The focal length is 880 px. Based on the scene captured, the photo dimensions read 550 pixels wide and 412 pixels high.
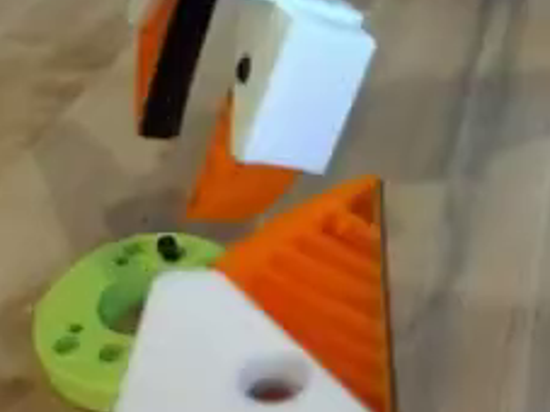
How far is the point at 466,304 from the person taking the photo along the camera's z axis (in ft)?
1.261

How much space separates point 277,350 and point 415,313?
27.1 centimetres

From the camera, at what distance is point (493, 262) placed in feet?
1.321

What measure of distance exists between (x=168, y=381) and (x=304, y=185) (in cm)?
34.3

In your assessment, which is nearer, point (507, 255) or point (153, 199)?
point (507, 255)

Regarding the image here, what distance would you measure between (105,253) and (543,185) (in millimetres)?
217

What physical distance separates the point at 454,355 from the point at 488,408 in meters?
0.030

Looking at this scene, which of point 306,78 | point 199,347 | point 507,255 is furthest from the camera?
point 507,255

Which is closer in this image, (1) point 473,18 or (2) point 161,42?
(2) point 161,42

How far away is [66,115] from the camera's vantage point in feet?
1.742

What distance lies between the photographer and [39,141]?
1.677ft

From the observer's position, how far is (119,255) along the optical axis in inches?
15.64

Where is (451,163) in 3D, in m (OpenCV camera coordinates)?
(0.094, -0.022, 0.461)

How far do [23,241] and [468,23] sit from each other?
12.45 inches

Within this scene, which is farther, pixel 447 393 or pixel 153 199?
pixel 153 199

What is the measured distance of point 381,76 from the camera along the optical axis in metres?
0.533

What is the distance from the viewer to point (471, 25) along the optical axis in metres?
0.576

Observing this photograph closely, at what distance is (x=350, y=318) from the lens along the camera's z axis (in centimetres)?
13.1

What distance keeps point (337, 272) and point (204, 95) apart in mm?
401

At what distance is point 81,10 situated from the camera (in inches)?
24.93

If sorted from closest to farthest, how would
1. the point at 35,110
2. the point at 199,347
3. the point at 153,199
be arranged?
the point at 199,347 < the point at 153,199 < the point at 35,110

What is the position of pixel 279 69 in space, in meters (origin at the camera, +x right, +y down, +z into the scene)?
(0.002, -0.048, 0.312)

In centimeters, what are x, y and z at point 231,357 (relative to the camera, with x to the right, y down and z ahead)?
(-0.5, 2.0, 12.0)
